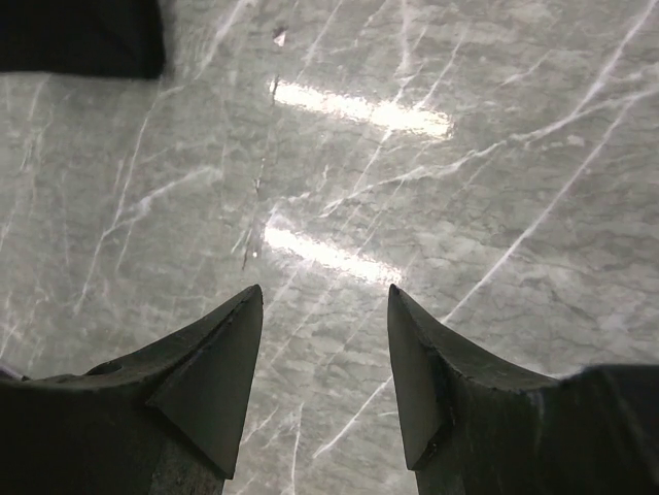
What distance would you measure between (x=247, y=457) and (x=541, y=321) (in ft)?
0.91

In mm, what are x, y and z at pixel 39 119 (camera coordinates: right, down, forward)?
(-296, -125, 398)

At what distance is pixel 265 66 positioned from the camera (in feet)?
0.96

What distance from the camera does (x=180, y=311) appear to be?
0.36 m

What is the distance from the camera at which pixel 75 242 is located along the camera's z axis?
1.337ft

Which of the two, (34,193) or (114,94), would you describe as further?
(34,193)

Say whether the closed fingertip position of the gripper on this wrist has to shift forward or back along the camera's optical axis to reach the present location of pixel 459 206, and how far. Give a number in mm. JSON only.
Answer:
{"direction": "forward", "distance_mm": 106}

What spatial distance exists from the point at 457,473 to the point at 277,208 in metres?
0.26

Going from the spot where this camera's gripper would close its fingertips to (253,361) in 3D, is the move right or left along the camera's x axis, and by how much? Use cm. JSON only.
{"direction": "left", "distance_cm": 2.2}

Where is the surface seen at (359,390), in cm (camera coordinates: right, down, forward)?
(1.7, 10.9, 30.5)

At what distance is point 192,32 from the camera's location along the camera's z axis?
0.31m

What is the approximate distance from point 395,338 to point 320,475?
269mm

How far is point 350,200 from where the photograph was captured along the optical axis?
28.3 cm

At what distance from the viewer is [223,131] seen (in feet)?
1.03

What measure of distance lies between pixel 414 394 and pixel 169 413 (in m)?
0.05

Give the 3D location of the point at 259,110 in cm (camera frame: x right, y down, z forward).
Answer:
(-5.8, -10.0, 30.0)

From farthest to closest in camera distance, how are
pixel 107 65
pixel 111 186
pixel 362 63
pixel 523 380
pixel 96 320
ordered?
1. pixel 96 320
2. pixel 111 186
3. pixel 107 65
4. pixel 362 63
5. pixel 523 380

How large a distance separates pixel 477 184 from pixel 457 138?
3.0 centimetres

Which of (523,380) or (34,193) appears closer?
(523,380)

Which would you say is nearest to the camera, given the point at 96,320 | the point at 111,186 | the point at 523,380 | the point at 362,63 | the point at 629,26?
the point at 523,380

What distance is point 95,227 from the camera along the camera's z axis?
39.2 centimetres

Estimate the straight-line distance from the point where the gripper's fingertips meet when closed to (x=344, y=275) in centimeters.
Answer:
14.6

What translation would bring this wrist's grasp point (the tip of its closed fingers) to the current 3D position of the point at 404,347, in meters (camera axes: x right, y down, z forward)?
(0.023, 0.008, -0.042)

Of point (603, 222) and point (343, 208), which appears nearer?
point (603, 222)

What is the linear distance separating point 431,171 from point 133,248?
28.1cm

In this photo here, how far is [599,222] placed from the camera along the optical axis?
227 millimetres

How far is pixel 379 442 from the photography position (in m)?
0.31
